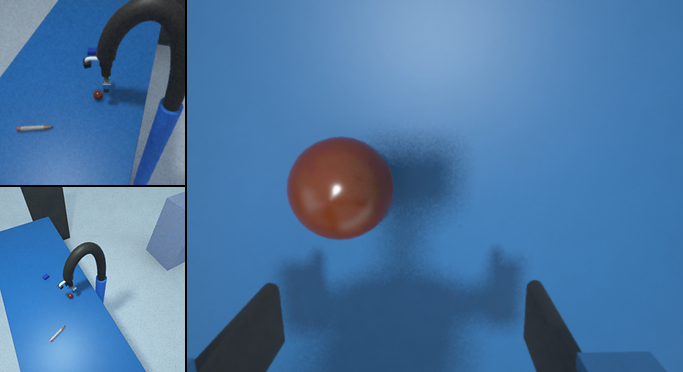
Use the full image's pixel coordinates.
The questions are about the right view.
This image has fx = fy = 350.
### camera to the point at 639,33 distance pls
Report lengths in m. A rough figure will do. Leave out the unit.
0.15

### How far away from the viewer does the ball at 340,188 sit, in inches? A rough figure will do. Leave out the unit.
5

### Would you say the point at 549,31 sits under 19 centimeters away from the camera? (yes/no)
yes

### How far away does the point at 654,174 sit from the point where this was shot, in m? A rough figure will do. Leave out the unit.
0.16

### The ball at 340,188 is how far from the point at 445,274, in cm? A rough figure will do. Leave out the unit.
8

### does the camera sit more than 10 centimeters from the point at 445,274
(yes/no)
yes

